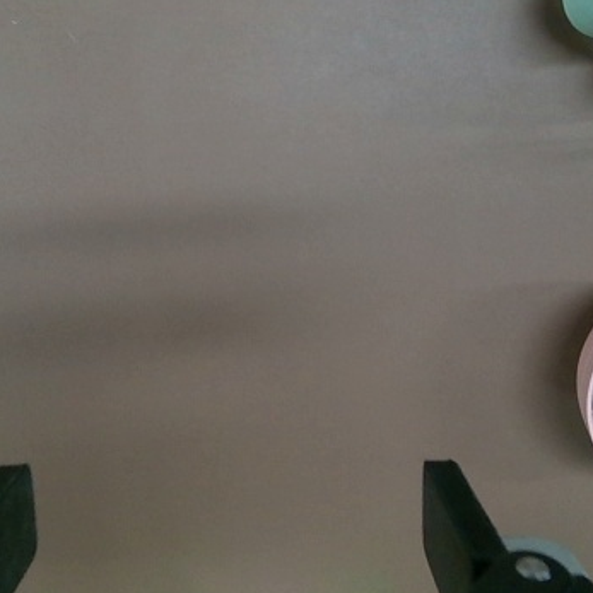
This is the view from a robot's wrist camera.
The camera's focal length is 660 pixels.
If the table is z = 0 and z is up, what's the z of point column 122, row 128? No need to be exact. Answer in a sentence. Its height is 0 mm.
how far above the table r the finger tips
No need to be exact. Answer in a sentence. The drop is 457 mm.
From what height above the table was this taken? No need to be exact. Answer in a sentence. The camera is at 608 mm.
